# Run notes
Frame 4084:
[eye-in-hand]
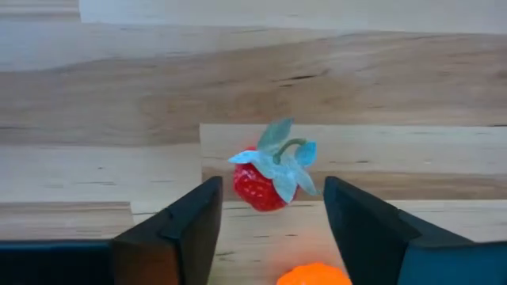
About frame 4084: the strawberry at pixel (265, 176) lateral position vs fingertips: left by 0.6 centimetres
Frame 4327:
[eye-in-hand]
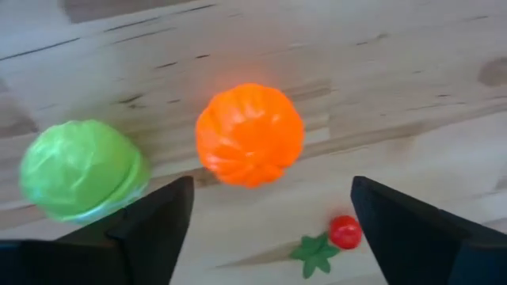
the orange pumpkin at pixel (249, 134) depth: 10.8 centimetres
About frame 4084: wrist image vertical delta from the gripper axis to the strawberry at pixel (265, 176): up by 0.8 centimetres
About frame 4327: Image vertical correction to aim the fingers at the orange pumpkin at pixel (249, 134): up
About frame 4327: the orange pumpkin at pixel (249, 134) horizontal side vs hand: left
